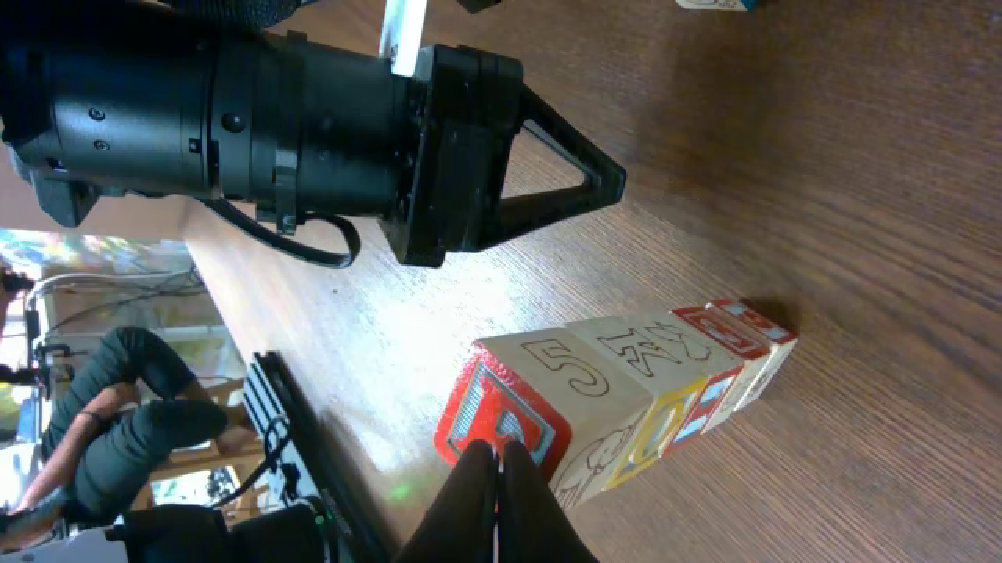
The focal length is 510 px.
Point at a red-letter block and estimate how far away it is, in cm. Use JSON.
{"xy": [540, 396], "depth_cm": 9.8}
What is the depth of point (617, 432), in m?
0.109
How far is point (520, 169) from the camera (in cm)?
29.5
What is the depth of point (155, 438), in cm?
130.2
